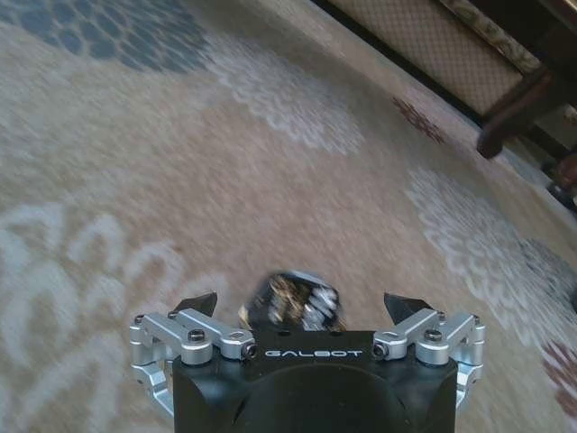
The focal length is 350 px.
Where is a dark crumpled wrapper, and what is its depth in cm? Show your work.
Pixel: (290, 296)
Edge pixels: (249, 300), (339, 300)
Span in the image = 339 - 249 = 90 px
Actual span ~ 7.0 cm
Distance = focal length * actual span / span in the image = 350 * 7.0 / 90 = 27.2 cm
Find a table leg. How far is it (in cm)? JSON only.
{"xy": [509, 122], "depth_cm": 114.3}
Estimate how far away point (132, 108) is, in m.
0.372
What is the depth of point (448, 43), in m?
1.391
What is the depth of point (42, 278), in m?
0.218
